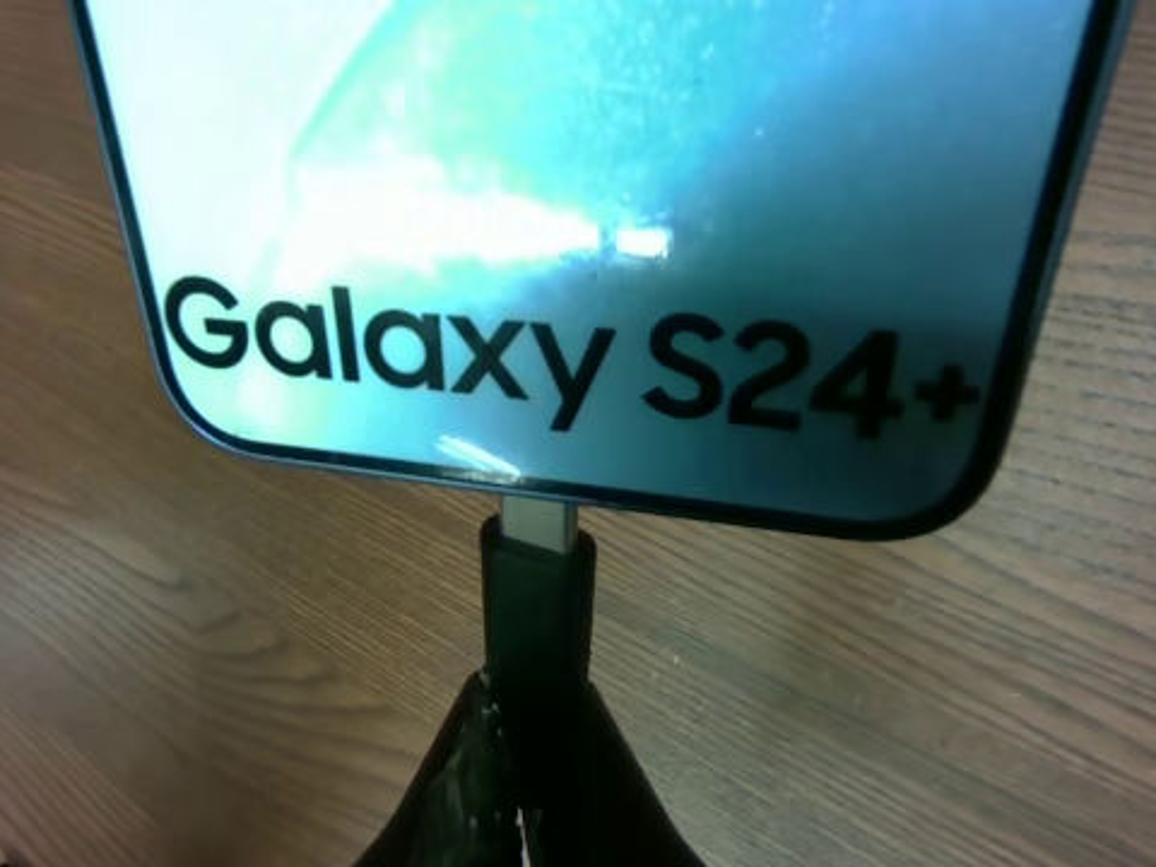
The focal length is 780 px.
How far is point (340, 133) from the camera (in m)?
0.06
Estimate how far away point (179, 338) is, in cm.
7.2
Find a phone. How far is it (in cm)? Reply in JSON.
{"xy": [588, 251], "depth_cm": 6.0}
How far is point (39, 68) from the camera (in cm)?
47.3
